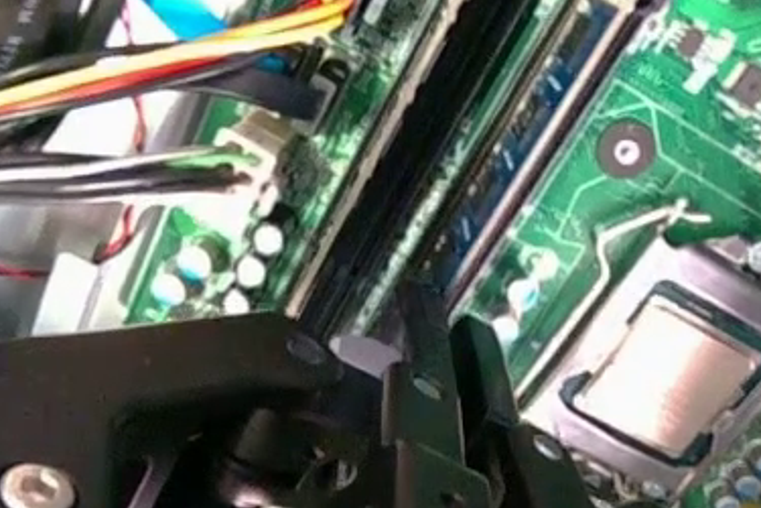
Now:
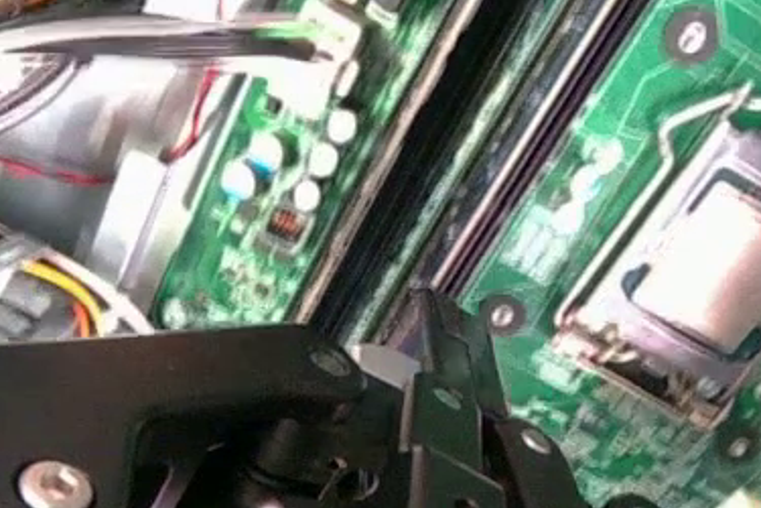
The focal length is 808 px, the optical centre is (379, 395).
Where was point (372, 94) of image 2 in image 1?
[301, 202]
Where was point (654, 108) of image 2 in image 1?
[591, 219]
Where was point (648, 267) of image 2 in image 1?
[589, 374]
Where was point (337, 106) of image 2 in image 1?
[261, 223]
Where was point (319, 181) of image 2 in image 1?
[248, 292]
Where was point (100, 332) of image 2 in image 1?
hidden
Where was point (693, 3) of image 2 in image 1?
[627, 114]
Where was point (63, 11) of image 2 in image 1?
out of view
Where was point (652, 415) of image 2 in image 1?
out of view
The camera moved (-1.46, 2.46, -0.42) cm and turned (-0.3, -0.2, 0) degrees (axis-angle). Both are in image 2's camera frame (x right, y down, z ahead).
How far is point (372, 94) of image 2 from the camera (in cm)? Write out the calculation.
In image 1: (301, 202)
Lens distortion: small
With the camera's turn undone = (301, 202) rotated by (0.3, 0.2, 0) degrees = (304, 198)
Shift in y = 198 - 94 = 104 px
Pixels from centre = 198 - 395 = -197 px
Depth = (focal length × move down - pixels from centre × move ahead) / shift = (808 × 2.46 - (-197) × (-0.42)) / 104 = (1987.68 - 82.74) / 104 = 1904.94 / 104 = 18.3 cm
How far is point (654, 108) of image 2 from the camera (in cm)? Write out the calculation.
In image 1: (591, 219)
Lens distortion: small
With the camera's turn undone = (591, 219) rotated by (0.3, 0.2, 0) degrees = (594, 214)
Shift in y = 214 - 108 = 106 px
Pixels from centre = 214 - 395 = -181 px
Depth = (focal length × move down - pixels from centre × move ahead) / shift = (808 × 2.46 - (-181) × (-0.42)) / 106 = (1987.68 - 76.02) / 106 = 1911.66 / 106 = 18.0 cm
